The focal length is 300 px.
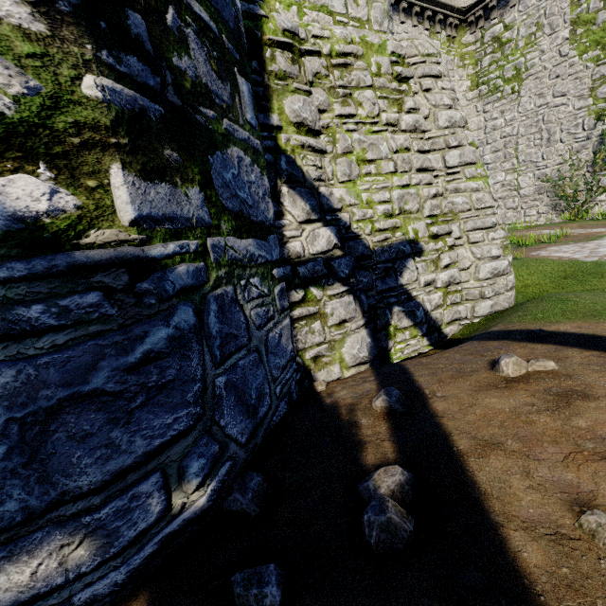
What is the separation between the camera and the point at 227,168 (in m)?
2.70

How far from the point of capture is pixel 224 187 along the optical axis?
103 inches

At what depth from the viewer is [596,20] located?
46.7 ft

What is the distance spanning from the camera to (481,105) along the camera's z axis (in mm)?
19156

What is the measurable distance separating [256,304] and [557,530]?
101 inches

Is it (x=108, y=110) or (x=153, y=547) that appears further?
(x=153, y=547)

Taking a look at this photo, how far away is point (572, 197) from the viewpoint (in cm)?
1628

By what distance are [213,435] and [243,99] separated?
10.6 ft

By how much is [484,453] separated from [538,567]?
30.2 inches

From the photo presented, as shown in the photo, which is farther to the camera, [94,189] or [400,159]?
[400,159]

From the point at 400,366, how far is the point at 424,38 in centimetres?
642

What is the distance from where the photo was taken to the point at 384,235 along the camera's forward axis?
531cm

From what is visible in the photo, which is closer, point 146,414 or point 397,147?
point 146,414

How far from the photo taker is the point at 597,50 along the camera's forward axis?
14.4 meters

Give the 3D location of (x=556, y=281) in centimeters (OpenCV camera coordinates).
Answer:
(611, -51, 731)

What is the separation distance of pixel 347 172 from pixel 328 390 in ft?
11.6

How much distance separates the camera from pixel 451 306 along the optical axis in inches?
239

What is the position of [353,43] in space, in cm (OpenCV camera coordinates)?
(90, -461, 537)

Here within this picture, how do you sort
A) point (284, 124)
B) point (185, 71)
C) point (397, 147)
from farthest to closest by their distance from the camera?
point (397, 147)
point (284, 124)
point (185, 71)

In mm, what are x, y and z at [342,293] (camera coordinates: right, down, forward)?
(622, -157, 4797)

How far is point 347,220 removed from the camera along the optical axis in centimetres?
502

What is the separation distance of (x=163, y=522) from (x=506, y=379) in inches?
123

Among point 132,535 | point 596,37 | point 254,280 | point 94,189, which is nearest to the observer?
point 94,189
